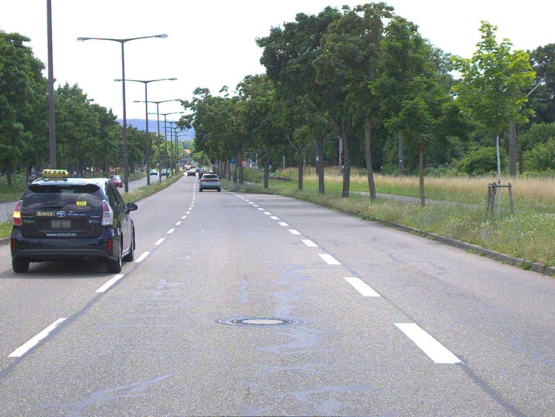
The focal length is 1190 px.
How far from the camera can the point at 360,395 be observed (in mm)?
8662

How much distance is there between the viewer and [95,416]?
782 cm

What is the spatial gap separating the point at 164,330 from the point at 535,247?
1214 centimetres

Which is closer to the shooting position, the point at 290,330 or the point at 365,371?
the point at 365,371

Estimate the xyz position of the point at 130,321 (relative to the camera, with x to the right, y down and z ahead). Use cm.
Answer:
(-160, 122, 1297)

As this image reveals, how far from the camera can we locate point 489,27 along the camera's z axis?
31.4 metres

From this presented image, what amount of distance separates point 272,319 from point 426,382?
4160 millimetres

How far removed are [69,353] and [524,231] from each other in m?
15.9

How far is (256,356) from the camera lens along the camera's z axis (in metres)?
10.6

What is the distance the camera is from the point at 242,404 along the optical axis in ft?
27.0

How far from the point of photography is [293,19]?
67.1 meters

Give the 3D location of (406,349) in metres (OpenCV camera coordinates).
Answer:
(1.20, 1.31, 11.10)

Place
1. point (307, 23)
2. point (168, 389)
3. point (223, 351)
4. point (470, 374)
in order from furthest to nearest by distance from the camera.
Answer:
point (307, 23) > point (223, 351) > point (470, 374) > point (168, 389)

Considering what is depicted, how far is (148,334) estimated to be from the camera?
39.2ft

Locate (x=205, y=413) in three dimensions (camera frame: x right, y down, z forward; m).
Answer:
(-0.48, 1.36, 7.97)

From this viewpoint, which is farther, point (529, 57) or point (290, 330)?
point (529, 57)

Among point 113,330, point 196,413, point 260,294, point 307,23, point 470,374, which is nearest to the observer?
point 196,413

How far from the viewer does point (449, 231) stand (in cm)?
3121

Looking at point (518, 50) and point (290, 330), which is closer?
point (290, 330)

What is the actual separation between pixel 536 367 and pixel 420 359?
1.01 m

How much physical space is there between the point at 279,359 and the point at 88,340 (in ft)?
6.99

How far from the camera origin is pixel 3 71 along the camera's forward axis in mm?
77911

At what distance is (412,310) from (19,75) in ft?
223
